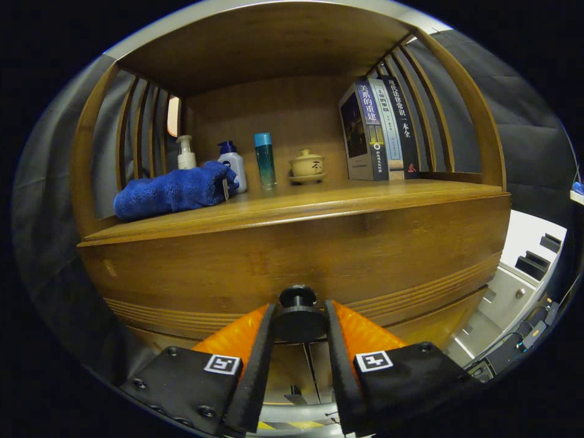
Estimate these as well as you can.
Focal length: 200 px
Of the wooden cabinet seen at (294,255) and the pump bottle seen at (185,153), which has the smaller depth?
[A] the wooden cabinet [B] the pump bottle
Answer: A
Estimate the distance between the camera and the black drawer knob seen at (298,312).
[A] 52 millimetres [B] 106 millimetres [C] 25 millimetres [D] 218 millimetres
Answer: B
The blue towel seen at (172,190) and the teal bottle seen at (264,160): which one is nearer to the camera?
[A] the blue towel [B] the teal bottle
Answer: A
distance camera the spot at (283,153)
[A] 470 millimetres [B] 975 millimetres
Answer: A
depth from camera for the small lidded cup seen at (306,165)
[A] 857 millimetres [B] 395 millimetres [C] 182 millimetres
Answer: B
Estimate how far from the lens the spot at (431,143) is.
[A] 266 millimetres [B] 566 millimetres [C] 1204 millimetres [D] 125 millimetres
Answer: A
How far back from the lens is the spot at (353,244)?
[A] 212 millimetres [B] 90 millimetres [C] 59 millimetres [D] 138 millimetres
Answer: D
